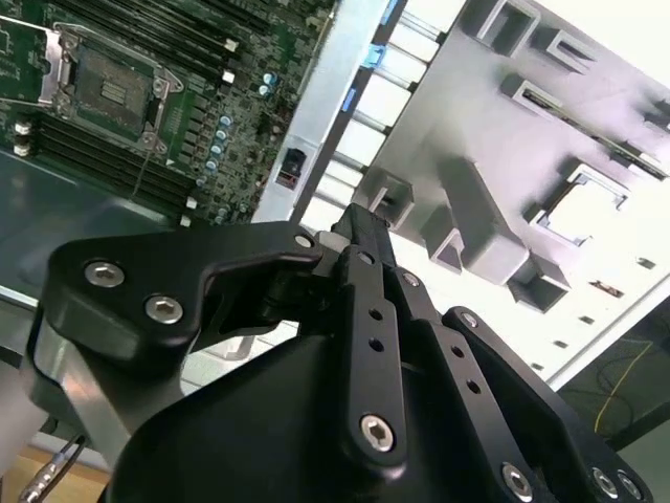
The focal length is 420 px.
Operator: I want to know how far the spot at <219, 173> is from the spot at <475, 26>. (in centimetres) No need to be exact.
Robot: ~23 cm.
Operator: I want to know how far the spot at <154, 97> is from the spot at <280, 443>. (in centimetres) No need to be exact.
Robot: ~34 cm.
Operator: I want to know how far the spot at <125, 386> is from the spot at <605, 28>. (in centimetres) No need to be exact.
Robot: ~37 cm.
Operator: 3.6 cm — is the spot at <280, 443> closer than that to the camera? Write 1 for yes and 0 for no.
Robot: 0
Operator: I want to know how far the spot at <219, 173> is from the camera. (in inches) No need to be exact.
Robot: ~14 in.
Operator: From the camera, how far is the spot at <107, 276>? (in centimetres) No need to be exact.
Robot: ~7 cm.
